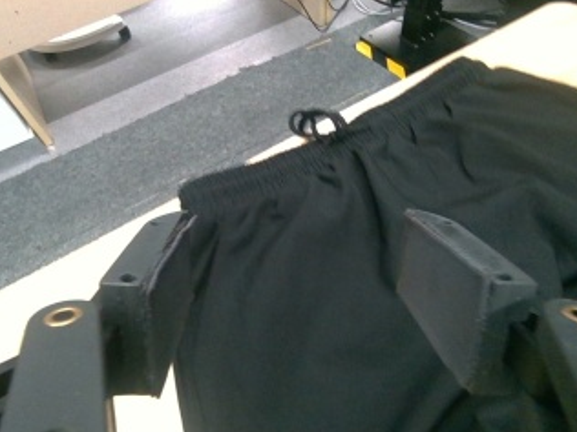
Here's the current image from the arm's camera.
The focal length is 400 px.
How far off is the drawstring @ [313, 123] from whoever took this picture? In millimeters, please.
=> 393 mm
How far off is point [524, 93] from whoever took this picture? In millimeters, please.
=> 392 mm
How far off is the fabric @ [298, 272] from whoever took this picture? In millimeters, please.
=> 296 mm
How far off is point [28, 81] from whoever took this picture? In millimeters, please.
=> 1403 mm
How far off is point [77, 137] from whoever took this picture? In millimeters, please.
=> 1286 mm
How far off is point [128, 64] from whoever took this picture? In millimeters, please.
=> 1507 mm
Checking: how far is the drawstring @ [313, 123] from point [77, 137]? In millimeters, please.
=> 1173 mm
